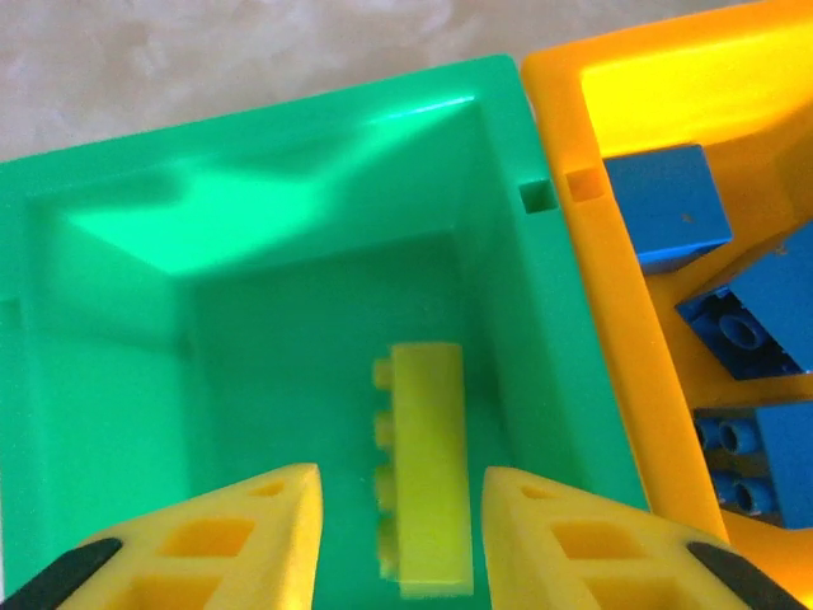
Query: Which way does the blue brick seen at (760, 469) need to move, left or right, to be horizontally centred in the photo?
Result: left
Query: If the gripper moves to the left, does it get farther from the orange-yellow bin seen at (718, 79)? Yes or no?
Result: yes
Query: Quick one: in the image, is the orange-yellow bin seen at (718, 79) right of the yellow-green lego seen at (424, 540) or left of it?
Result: right
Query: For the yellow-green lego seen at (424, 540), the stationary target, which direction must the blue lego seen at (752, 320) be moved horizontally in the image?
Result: left
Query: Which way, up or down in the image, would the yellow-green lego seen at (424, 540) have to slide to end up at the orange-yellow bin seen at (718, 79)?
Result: up
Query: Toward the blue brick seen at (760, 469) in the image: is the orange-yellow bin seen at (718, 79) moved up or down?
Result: down
